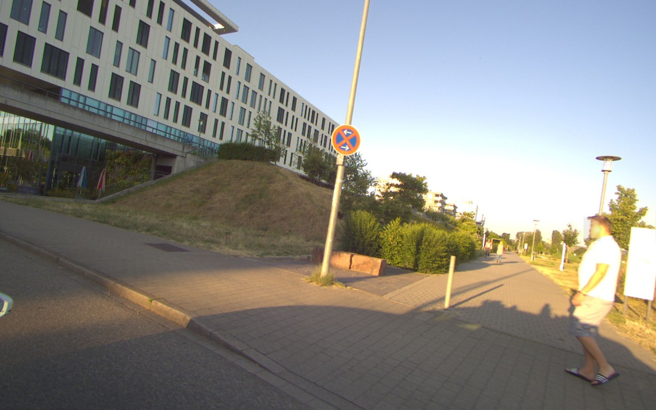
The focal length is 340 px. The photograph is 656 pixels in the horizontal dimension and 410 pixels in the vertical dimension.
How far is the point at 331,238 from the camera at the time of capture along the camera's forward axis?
58.1ft

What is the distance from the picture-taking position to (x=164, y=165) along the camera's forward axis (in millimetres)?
33128

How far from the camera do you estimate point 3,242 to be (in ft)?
23.4

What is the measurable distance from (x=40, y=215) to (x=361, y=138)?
39.4 feet

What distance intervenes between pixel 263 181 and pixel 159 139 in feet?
39.3

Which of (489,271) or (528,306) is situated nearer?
(528,306)

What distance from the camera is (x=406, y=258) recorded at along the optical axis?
11.0 m

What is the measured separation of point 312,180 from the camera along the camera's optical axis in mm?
32958

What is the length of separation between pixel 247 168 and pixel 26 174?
15.5m

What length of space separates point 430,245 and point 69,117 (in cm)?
2670

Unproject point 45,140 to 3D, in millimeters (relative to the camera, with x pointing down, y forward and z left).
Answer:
(-7029, 33503, 28191)

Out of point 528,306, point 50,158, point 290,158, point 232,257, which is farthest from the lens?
point 290,158

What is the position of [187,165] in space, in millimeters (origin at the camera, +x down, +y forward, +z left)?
(-4633, 33224, 13994)

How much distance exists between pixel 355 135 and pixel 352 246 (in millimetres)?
5575

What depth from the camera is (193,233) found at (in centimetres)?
1176

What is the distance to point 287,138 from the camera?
65.9 meters

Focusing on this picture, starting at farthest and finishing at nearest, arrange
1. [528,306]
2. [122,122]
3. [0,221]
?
[122,122] → [0,221] → [528,306]

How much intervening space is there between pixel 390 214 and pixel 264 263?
22.8 meters

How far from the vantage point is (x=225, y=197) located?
77.2 ft

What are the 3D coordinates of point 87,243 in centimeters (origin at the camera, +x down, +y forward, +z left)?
(63, 759, 545)

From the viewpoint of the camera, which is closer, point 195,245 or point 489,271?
point 195,245

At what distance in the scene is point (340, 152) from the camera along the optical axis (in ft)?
22.0

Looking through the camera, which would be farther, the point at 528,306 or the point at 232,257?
the point at 232,257
